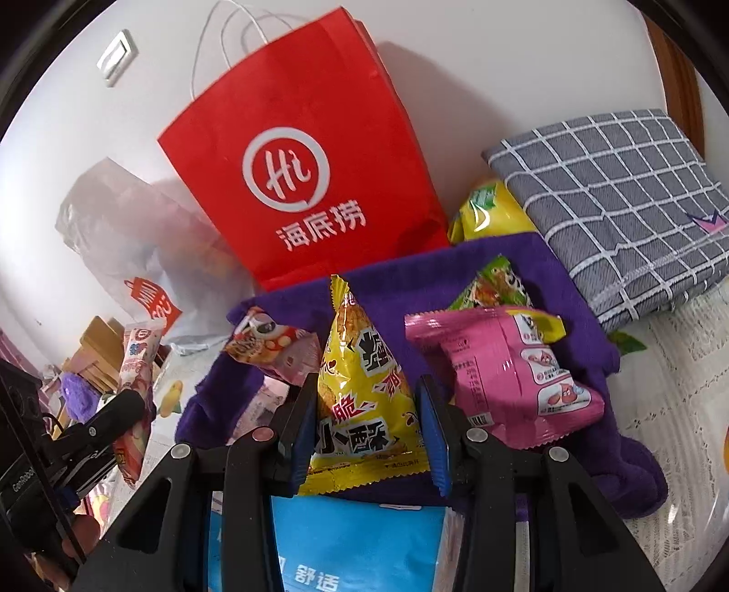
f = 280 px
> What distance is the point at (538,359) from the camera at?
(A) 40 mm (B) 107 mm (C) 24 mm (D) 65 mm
B
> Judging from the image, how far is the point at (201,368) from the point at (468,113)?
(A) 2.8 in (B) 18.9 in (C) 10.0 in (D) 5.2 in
B
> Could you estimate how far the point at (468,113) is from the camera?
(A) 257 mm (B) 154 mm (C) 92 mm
A
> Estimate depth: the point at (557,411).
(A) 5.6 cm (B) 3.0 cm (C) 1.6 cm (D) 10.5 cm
D
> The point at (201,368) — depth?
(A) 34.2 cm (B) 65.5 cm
A
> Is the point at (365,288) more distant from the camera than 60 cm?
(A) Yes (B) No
B
